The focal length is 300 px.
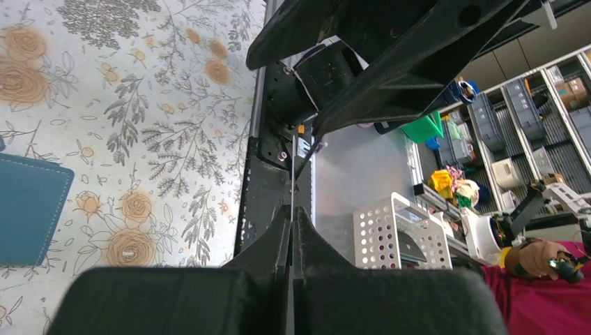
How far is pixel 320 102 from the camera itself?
0.39 meters

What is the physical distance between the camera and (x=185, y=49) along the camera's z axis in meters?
0.39

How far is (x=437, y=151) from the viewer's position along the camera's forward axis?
3577 millimetres

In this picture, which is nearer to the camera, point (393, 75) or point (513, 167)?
point (393, 75)

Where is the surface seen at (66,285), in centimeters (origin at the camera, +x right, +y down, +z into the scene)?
(-17.8, 8.9, 22.8)

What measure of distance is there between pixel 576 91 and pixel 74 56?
402.3 cm

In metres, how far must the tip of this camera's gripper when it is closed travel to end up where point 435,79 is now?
0.10

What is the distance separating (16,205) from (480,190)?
3708mm

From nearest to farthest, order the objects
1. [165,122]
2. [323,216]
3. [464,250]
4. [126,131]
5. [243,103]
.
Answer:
[126,131] < [165,122] < [243,103] < [323,216] < [464,250]

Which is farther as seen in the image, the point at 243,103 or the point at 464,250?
the point at 464,250

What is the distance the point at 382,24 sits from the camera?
17.5 centimetres

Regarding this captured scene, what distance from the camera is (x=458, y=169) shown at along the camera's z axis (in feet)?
10.96

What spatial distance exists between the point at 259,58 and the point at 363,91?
0.192 feet

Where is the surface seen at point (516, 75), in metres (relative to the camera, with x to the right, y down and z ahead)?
(2.530, -1.099, 3.413)

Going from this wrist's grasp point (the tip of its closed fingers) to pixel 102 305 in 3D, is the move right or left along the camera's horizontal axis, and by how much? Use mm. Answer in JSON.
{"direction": "left", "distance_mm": 18}

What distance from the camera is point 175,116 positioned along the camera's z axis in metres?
0.34

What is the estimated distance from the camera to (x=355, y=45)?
0.19m

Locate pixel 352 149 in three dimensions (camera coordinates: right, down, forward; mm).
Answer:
(113, -44, 614)

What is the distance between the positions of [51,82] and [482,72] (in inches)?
170.59

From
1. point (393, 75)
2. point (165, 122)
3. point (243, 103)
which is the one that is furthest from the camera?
point (243, 103)

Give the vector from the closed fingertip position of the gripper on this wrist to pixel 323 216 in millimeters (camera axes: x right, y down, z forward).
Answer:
(43, 53, 325)

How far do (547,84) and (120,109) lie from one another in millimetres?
4028

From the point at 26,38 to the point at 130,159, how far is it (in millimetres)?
134

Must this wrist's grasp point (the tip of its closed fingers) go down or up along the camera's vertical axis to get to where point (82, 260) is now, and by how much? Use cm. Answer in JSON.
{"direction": "down", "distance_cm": 5.4}

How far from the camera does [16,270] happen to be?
0.695ft

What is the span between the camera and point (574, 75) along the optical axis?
299.5 cm

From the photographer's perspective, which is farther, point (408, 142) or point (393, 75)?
point (408, 142)
